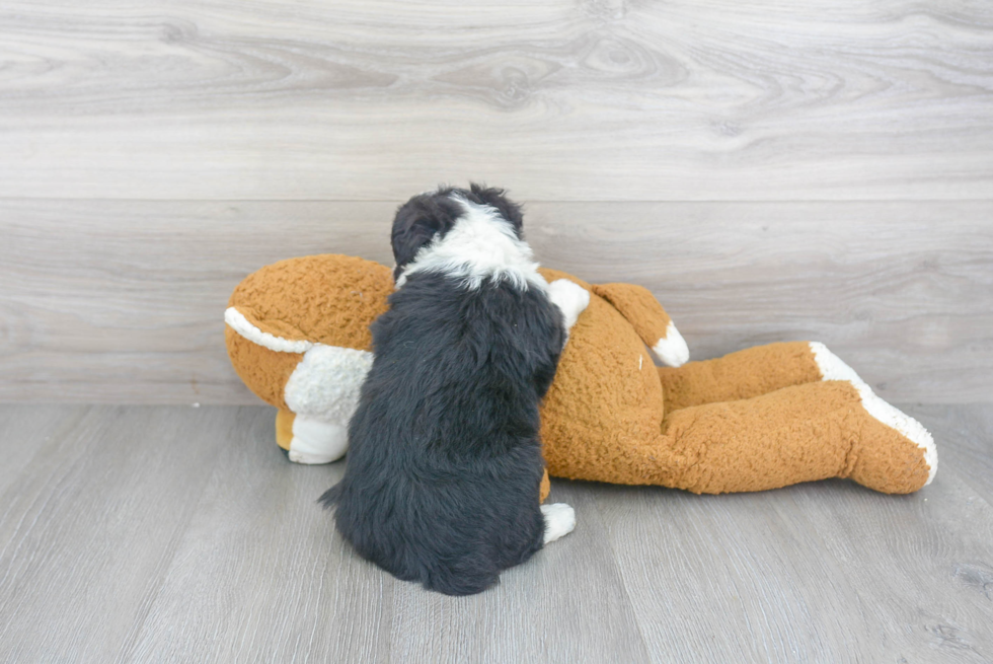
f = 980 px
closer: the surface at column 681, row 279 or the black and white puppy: black and white puppy
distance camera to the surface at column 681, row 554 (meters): 0.738
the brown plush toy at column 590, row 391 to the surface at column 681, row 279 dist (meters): 0.211
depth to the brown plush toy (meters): 0.785
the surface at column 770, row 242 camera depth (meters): 0.931
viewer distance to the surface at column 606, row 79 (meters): 0.880
